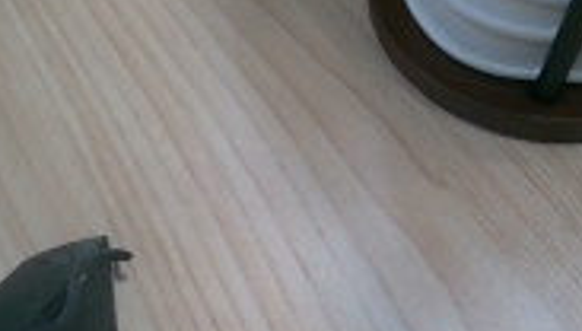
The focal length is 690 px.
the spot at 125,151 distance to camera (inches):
7.9
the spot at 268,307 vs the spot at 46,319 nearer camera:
spot at 46,319
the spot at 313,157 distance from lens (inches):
7.5
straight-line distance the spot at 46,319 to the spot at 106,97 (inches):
5.6
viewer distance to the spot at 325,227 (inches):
7.1
